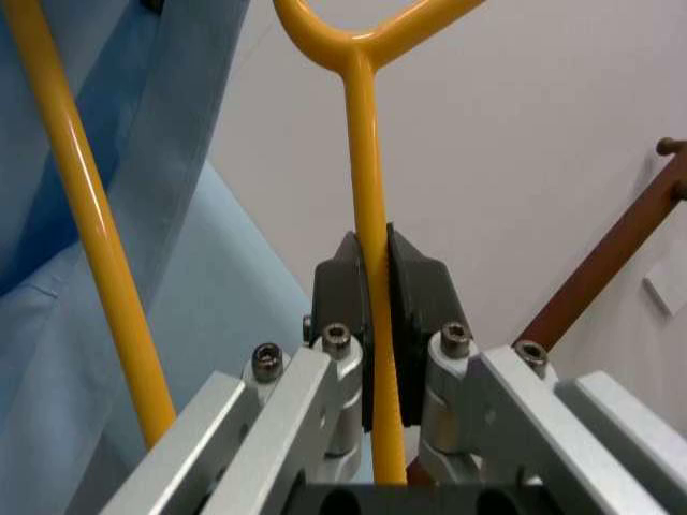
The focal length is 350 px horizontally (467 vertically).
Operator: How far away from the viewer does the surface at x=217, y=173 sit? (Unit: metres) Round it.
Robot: 0.66 metres
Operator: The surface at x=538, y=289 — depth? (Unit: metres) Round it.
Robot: 0.67 metres
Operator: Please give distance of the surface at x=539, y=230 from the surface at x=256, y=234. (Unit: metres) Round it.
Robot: 0.54 metres
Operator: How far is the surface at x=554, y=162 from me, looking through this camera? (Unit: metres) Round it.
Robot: 0.66 metres
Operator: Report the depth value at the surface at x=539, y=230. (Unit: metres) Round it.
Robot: 0.67 metres
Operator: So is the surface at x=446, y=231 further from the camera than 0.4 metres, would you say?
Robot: yes
